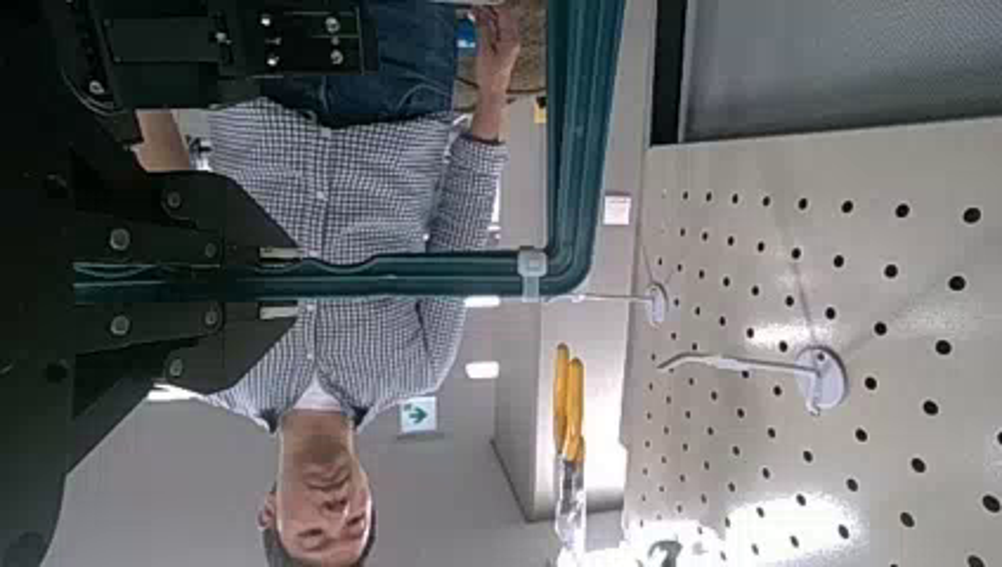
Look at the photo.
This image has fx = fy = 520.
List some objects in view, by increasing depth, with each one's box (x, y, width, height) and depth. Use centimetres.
- white pegboard: [624, 120, 378, 447]; 25.0 cm
- white pegboard hook: [657, 345, 191, 71]; 28.4 cm
- yellow-handled pliers: [553, 345, 33, 118]; 43.2 cm
- white pegboard hook: [546, 284, 123, 44]; 45.3 cm
- green exit sign: [399, 397, 38, 38]; 349.7 cm

